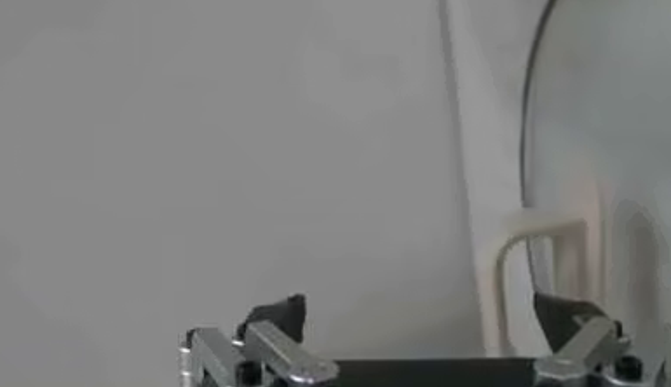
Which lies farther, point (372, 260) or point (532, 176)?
point (372, 260)

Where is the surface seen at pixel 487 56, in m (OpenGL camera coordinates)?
(0.114, 0.102, -0.416)

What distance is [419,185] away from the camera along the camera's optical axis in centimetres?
57.5

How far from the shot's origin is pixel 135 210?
582 mm

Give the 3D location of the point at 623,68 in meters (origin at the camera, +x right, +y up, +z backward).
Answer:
(0.120, 0.052, -0.227)

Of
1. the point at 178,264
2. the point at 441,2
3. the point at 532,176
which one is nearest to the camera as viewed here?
the point at 532,176

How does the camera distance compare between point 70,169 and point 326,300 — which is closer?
point 70,169

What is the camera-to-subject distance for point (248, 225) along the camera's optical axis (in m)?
0.587

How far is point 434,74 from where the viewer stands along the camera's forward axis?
54.0cm

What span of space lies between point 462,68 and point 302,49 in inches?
5.89

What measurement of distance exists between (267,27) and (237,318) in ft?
0.986

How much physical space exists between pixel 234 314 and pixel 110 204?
16.6 cm

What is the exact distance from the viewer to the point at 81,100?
547 millimetres

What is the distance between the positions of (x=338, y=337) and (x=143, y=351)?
0.207 metres

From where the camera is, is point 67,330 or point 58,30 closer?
point 58,30

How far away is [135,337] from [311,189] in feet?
0.810

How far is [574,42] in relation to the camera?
0.881ft

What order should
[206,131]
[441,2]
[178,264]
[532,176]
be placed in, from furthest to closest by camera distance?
1. [178,264]
2. [206,131]
3. [441,2]
4. [532,176]

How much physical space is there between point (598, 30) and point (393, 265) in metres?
0.393

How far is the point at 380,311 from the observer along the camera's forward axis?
0.620 metres

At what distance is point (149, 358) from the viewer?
63.5 cm

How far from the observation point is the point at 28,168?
56.7 cm

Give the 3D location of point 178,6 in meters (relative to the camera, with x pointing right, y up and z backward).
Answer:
(-0.139, 0.168, -0.520)
